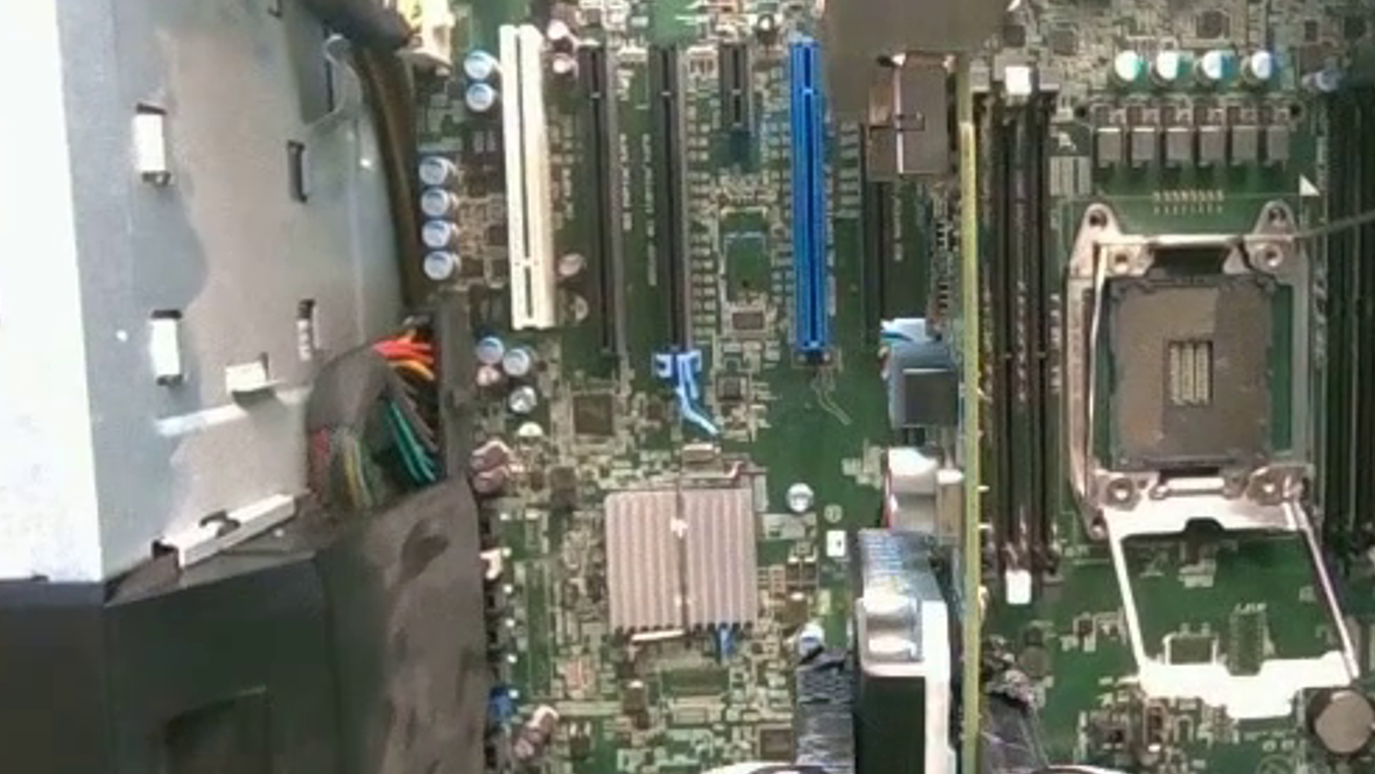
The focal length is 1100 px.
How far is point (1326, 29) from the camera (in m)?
0.334
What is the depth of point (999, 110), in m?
0.325
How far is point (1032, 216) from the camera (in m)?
0.331
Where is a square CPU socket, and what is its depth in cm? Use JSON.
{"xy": [1189, 339], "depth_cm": 33.9}
